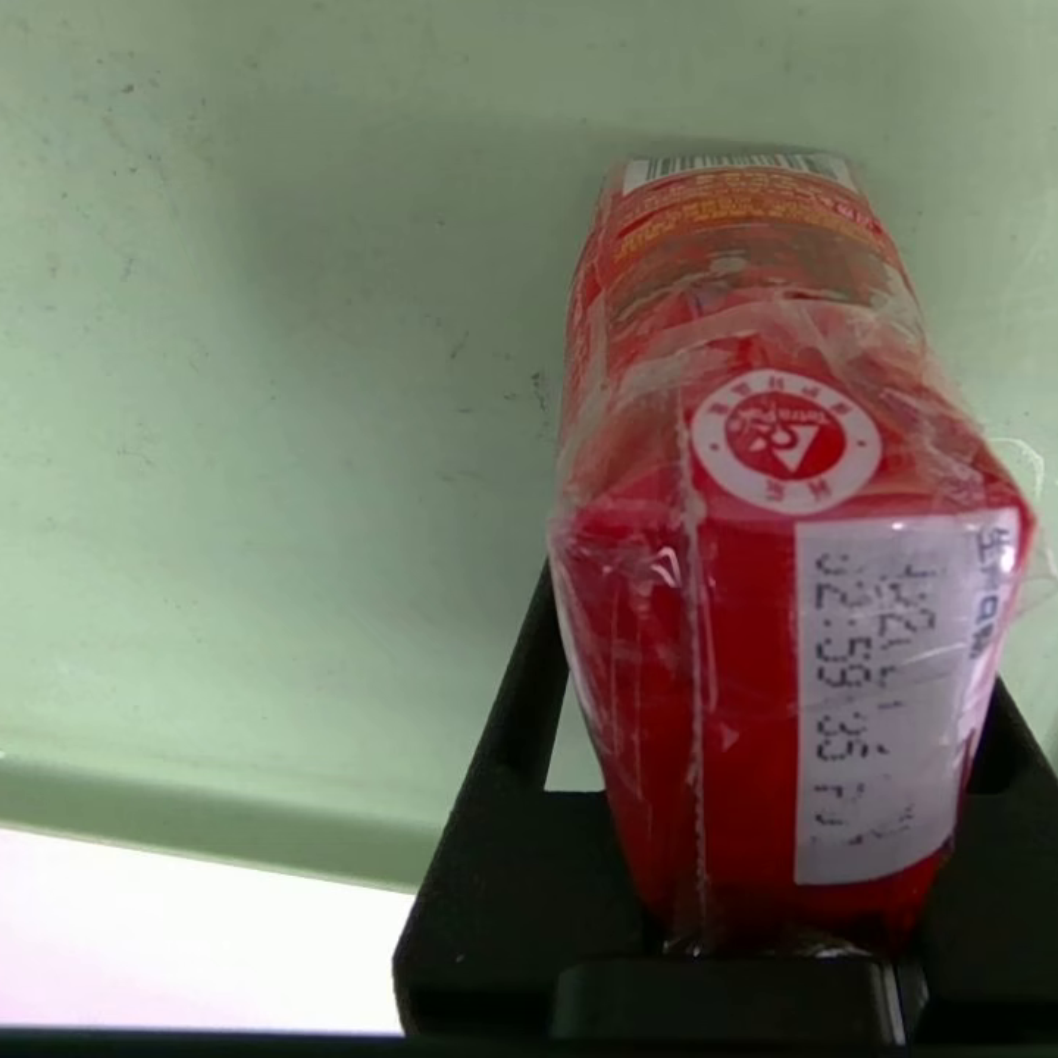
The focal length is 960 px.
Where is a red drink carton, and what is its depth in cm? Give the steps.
Pixel: (786, 663)
Endpoints: (551, 551), (1032, 551)
Size in pixels = 1032 − 551 = 481 px
Actual size ≈ 3.1 cm
Distance from the camera = focal length × actual size ÷ size in pixels = 960 × 3.1 ÷ 481 = 6.2 cm
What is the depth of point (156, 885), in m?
0.228
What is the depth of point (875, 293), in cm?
8.4
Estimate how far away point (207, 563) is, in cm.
17.3
